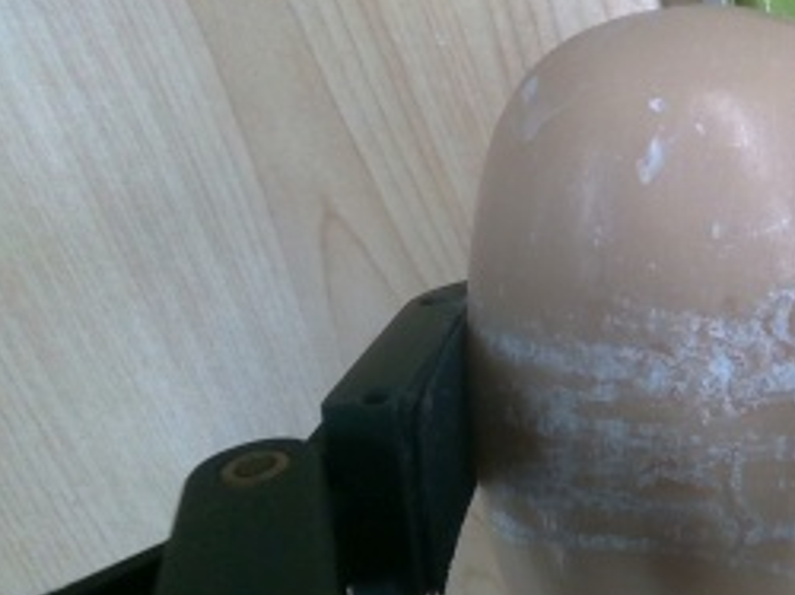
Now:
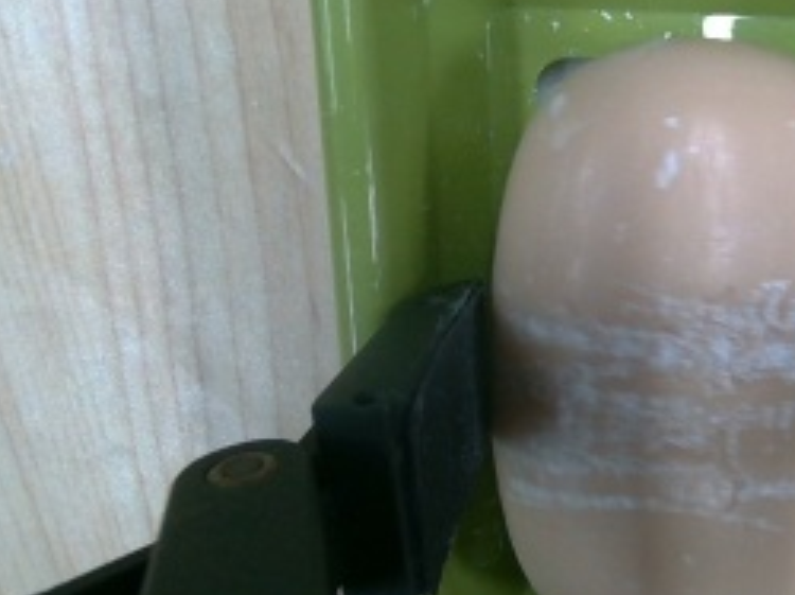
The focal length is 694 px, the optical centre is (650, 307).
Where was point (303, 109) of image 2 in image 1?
out of view
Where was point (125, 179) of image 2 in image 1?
[521, 38]
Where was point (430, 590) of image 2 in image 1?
on the gripper
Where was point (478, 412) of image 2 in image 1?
on the gripper
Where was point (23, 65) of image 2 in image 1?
out of view
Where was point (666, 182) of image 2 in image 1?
moved
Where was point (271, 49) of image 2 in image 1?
out of view
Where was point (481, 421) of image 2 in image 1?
on the gripper
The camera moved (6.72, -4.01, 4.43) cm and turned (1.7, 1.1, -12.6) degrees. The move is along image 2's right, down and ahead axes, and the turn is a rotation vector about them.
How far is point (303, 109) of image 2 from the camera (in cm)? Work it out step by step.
Same point in image 1: out of view, so can't triangulate
Estimated depth ≈ 11.3 cm
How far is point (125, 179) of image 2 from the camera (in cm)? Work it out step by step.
Same point in image 1: (521, 38)
Lens distortion: small
Without the rotation = (521, 38) rotated by (-1.7, -1.1, 12.6) degrees = (568, 38)
Parallax in x = 568 − 125 = 443 px
Pixels from centre = 568 − 650 = -82 px
Depth = (focal length × move right − pixels from centre × move ahead) ÷ parallax = (694 × 6.72 − (-82) × 4.43) ÷ 443 = (4663.68 − (-363.26)) ÷ 443 = 5026.94 ÷ 443 = 11.3 cm
